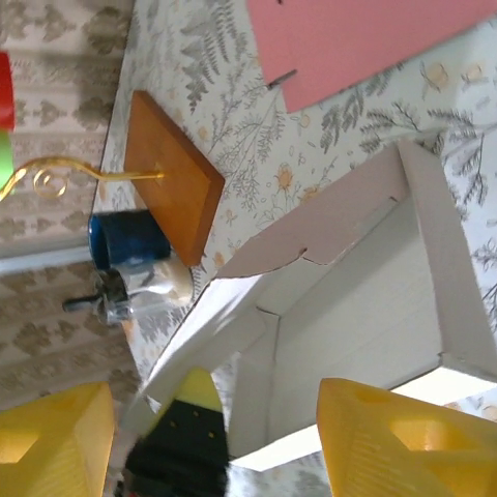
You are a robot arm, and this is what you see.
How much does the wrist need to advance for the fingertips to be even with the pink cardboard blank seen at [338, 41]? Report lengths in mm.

207 millimeters

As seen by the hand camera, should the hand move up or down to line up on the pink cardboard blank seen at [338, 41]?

up

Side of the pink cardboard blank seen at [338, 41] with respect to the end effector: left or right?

right

